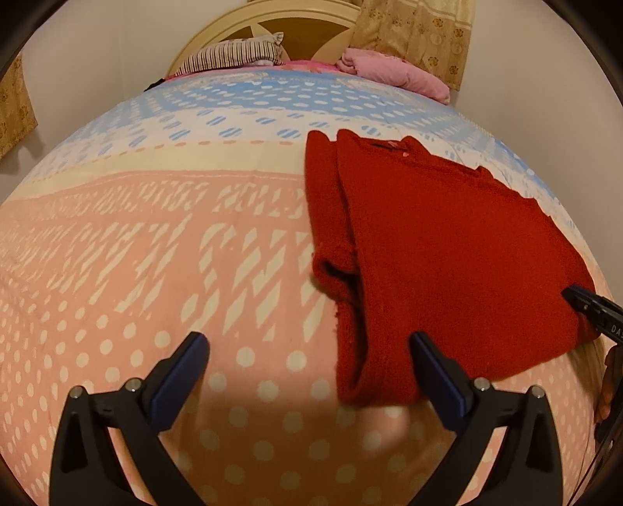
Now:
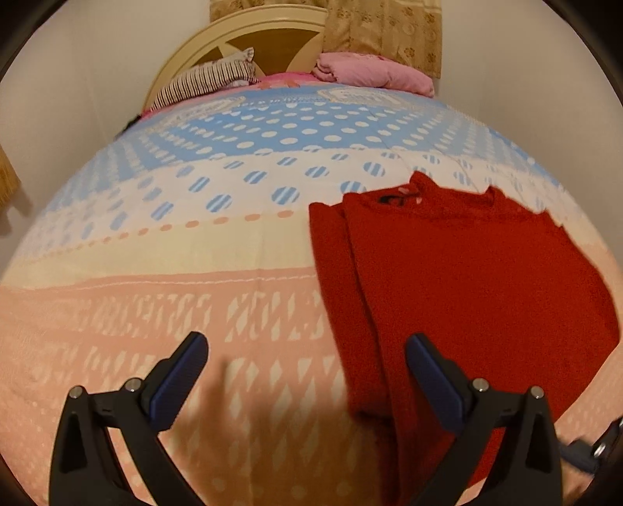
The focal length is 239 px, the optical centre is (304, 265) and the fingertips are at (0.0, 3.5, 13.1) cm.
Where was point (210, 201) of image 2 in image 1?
[223, 131]
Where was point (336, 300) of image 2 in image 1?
[317, 197]
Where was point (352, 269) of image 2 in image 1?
[336, 178]
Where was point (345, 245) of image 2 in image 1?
[333, 162]
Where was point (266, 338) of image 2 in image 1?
[249, 213]
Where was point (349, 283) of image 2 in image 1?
[332, 186]
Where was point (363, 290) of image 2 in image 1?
[344, 191]
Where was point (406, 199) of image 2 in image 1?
[394, 150]
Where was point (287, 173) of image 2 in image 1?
[294, 122]
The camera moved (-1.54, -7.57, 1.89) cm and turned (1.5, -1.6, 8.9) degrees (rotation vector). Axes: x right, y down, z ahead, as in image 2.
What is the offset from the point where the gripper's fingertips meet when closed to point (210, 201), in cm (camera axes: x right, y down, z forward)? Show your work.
In image 1: (223, 131)
Lens distortion: too large to triangulate
Depth: about 24.6 cm
Right of the camera: about -10.4 cm
Down from the camera: about -7.2 cm
From the fingertips = (right, down, depth) - fingertips = (-10.4, -7.2, 24.6) - (0.0, 3.5, 13.1) = (-10.4, -10.7, 11.5) cm
Would closing now pinch that exact spot? no
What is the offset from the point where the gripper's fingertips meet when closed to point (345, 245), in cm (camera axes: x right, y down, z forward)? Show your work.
In image 1: (333, 162)
Lens distortion: too large to triangulate
Depth: about 17.8 cm
Right of the camera: about 3.2 cm
Down from the camera: about -1.6 cm
From the fingertips = (right, down, depth) - fingertips = (3.2, -1.6, 17.8) - (0.0, 3.5, 13.1) = (3.2, -5.1, 4.7) cm
Would closing now pinch that exact spot? no
